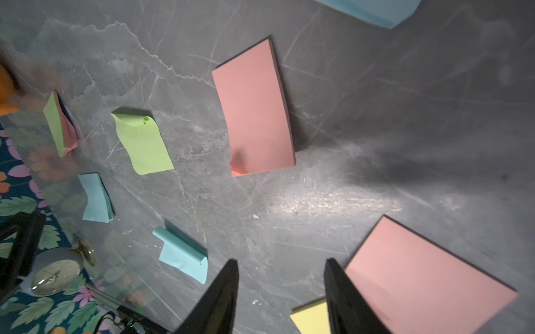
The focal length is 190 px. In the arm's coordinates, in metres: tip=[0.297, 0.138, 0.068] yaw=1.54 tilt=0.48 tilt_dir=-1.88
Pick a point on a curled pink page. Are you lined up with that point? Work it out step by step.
Curled pink page: at (246, 78)
Going straight down, the gripper lands at: (311, 208)
Error right in the image ≈ -0.051 m
Error up in the image ≈ 0.088 m
Image right, in the arm's axes = (cos(yaw), sin(yaw)) = (cos(1.54), sin(1.54)) = (0.031, 1.000)
Image up, in the arm's axes = (-sin(yaw), cos(yaw)) = (-1.000, 0.031)
Move = error right × image right + error up × image up = -0.051 × (0.031, 1.000) + 0.088 × (-1.000, 0.031) = (-0.090, -0.048) m
Goal = tip + move = (0.297, 0.138) + (-0.090, -0.048) = (0.207, 0.090) m
Distance to move = √((-0.090)² + (-0.048)²) = 0.102 m
Lined up (within 0.02 m)? 0.102 ≥ 0.02, so no
